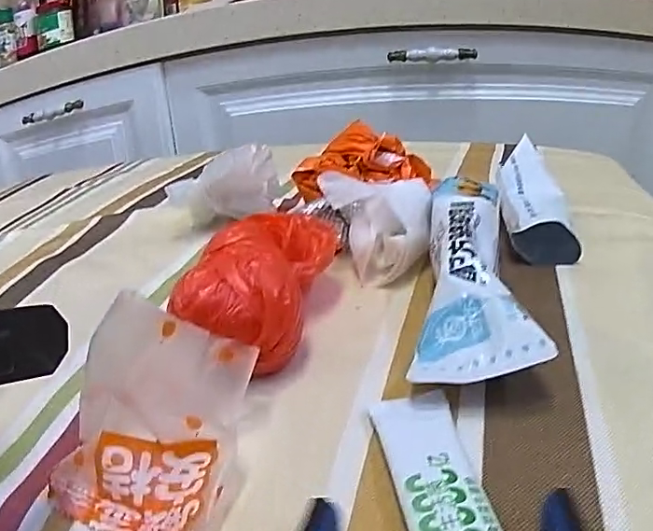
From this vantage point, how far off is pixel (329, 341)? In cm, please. around 20.5 cm
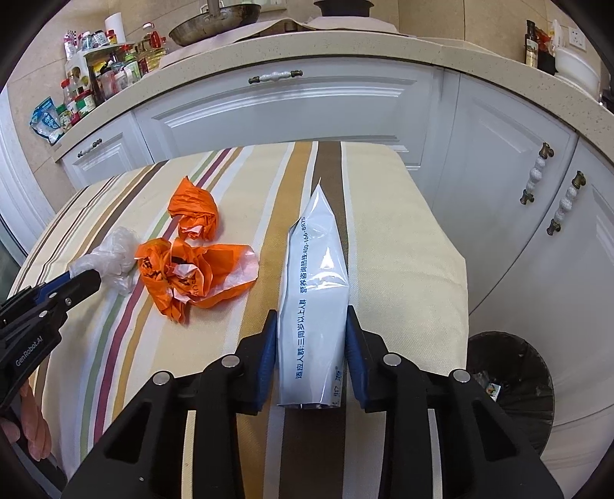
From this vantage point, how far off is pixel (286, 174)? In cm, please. around 23.4 cm
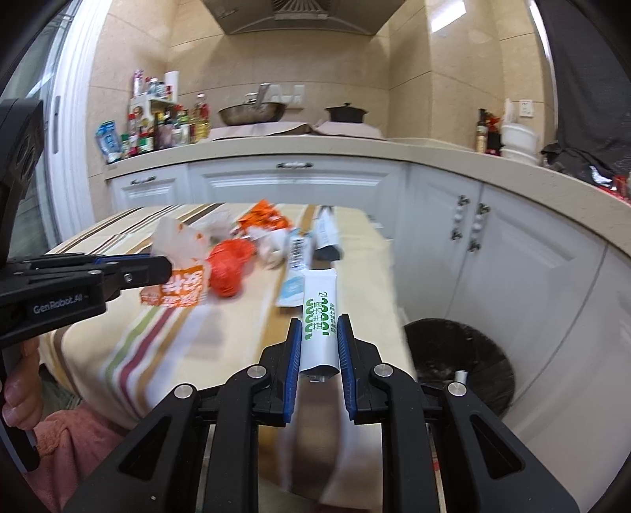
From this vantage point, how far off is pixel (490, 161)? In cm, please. around 36.7 cm
